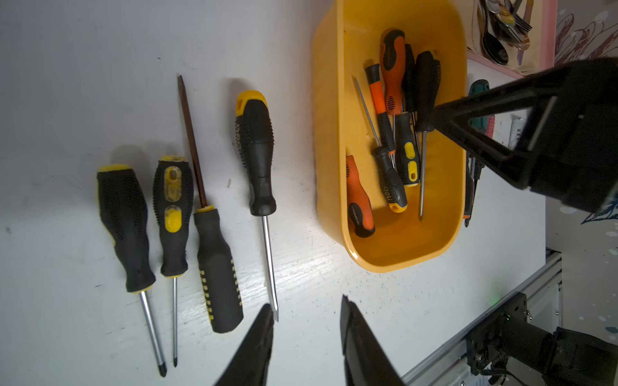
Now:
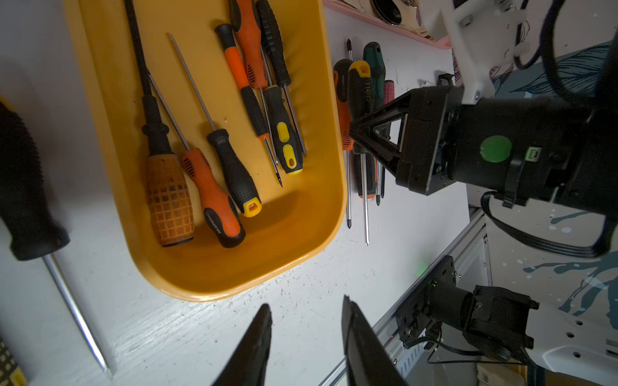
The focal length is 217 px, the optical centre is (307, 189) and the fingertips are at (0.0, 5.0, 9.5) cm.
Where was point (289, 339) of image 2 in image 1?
[382, 330]
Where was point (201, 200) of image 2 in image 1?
[348, 196]
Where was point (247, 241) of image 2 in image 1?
[374, 235]
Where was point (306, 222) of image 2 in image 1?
[420, 229]
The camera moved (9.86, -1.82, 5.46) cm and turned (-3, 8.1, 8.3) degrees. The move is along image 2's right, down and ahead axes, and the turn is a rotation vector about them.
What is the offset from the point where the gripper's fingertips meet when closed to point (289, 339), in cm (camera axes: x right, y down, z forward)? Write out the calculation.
In image 1: (382, 330)
Lens distortion: small
With the camera's turn undone = (382, 330) rotated by (3, -8.1, -8.3) degrees = (365, 300)
Parallax in x = 365 - 289 = 76 px
Pixels from centre = 365 - 307 = 58 px
Depth = (focal length · move right - pixels from centre · move ahead) / parallax = (217 · 9.86 - 58 · 5.46) / 76 = (2139.62 - 316.68) / 76 = 1822.94 / 76 = 24.0 cm
Right of the camera ≈ -1.9 cm
Down from the camera ≈ 15.7 cm
Offset = (right, down, depth) - fingertips = (-1.9, 15.7, 24.0) - (0.0, 5.0, 9.5) = (-1.9, 10.7, 14.5) cm
Between the fingers? no
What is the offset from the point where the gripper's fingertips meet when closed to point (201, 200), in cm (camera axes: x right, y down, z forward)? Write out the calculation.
In image 1: (348, 196)
Lens distortion: small
With the camera's turn undone = (348, 196) rotated by (3, -8.1, -8.3) degrees = (317, 181)
Parallax in x = 317 - 201 = 116 px
Pixels from centre = 317 - 307 = 10 px
Depth = (focal length · move right - pixels from centre · move ahead) / parallax = (217 · 9.86 - 10 · 5.46) / 116 = (2139.62 - 54.6) / 116 = 2085.02 / 116 = 18.0 cm
Right of the camera = (x - centre x) · depth / focal length = (201 - 307) · 18.0 / 217 = -8.8 cm
Down from the camera = (y - centre y) · depth / focal length = (200 - 189) · 18.0 / 217 = 0.9 cm
Offset = (right, down, depth) - fingertips = (-8.8, 0.9, 18.0) - (0.0, 5.0, 9.5) = (-8.8, -4.1, 8.5) cm
Between the fingers? no
